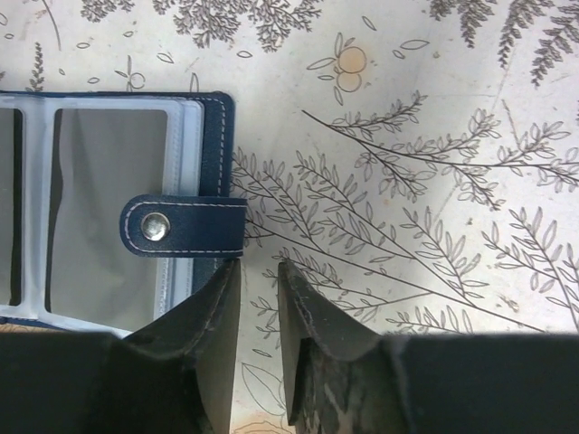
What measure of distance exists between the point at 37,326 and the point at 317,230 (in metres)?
0.131

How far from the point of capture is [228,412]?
0.117m

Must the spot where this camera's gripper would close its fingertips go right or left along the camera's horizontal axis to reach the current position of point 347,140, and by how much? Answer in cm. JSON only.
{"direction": "right", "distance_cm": 3.3}

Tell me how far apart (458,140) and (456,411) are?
0.421ft

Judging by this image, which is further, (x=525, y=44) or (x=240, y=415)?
(x=240, y=415)

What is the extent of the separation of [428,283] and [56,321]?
5.91 inches

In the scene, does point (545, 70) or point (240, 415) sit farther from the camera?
point (240, 415)

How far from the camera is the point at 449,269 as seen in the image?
5.72 inches

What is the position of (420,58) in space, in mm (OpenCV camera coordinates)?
(46, -56, 143)

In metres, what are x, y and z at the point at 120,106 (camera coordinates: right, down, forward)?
(-0.064, -0.042, 0.143)

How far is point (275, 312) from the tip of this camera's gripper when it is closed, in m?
0.020

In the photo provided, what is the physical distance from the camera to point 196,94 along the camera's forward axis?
0.151m

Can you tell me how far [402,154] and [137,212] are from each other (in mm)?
96

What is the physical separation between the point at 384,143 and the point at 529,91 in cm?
5.0

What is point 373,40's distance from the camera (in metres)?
0.144

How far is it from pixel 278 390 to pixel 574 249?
119 millimetres

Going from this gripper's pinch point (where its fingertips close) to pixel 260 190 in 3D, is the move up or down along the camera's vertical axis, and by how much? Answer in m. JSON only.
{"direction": "up", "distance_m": 0.030}

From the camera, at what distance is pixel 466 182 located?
14.3 cm

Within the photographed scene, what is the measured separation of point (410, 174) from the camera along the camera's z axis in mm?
145

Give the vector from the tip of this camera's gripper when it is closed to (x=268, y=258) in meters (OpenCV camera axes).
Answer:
(0.003, -0.004, 0.005)

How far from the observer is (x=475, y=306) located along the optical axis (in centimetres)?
14.5

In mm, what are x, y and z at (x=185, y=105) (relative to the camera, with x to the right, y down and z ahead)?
(-38, -41, 142)

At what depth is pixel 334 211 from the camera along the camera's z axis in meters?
0.149

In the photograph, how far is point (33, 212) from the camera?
0.155 m
